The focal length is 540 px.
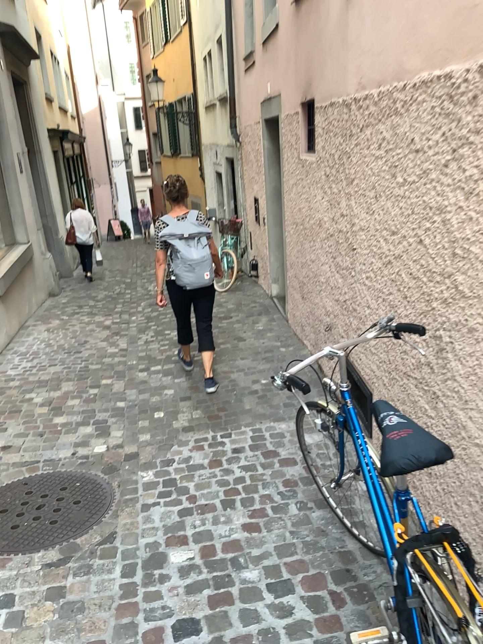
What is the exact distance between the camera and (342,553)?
7.21ft

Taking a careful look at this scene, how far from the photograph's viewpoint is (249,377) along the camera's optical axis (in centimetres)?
429

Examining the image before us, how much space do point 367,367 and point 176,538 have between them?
1319 millimetres

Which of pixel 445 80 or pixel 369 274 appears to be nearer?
pixel 445 80

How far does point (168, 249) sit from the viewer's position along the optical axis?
3770 millimetres

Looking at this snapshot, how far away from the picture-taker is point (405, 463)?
1143 millimetres

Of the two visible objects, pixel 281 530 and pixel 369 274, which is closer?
pixel 281 530

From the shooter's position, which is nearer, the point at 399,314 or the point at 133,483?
the point at 399,314

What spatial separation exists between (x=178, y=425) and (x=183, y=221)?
55.5 inches

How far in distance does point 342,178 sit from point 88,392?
252 centimetres

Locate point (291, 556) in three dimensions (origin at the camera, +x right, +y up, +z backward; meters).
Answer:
(0.21, -0.99, -2.20)

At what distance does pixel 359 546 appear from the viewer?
7.34ft

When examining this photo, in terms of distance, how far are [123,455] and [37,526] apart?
0.72 m

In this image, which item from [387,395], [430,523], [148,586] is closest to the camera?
[430,523]

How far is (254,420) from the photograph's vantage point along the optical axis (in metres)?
3.54

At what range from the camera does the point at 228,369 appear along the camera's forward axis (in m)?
4.49

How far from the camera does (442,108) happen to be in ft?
5.69

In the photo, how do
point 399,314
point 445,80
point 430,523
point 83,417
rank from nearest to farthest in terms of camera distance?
1. point 430,523
2. point 445,80
3. point 399,314
4. point 83,417

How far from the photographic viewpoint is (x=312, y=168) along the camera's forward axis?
12.5 ft

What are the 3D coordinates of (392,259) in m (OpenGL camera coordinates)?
(0.67, 0.25, -2.36)

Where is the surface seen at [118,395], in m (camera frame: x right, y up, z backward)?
(-0.94, -0.62, -4.14)

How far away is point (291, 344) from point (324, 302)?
1.24 metres

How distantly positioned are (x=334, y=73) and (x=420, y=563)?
2644mm
